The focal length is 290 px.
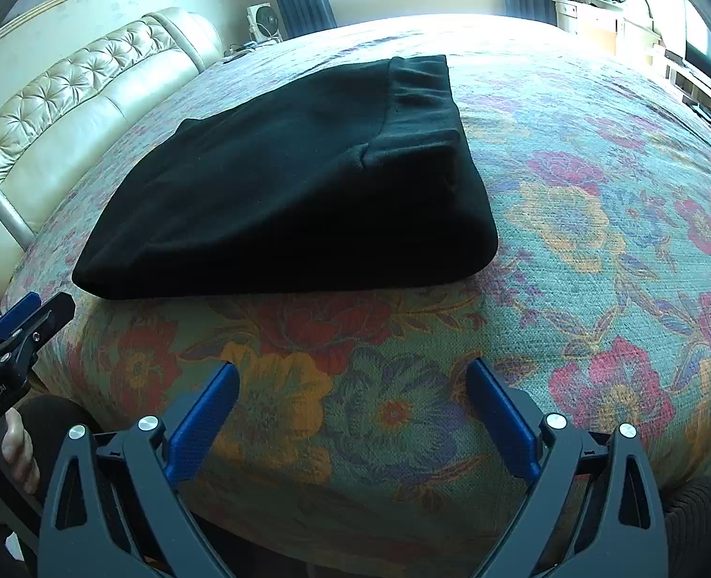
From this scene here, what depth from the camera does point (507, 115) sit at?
212 mm

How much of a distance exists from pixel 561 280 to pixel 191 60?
68.25 inches

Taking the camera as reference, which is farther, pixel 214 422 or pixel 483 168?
pixel 483 168

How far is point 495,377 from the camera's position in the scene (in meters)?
0.09

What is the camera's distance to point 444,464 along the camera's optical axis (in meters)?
0.09

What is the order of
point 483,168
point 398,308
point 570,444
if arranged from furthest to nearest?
point 483,168 > point 398,308 > point 570,444

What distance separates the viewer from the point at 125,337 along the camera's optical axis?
157 millimetres

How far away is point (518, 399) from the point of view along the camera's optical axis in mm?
77

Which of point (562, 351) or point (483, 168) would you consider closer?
point (562, 351)

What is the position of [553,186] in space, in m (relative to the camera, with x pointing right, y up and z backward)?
(0.133, 0.068, -0.153)

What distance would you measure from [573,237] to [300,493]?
0.613ft

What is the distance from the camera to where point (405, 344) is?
0.12 metres

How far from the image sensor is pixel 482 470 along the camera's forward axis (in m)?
0.08

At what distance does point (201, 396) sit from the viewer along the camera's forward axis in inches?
3.24

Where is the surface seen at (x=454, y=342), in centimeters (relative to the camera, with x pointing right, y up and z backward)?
(4.2, -2.3, -11.6)

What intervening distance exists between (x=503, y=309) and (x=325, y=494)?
10.9 centimetres

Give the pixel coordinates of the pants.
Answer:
[296,188]

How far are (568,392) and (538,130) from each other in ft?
0.73
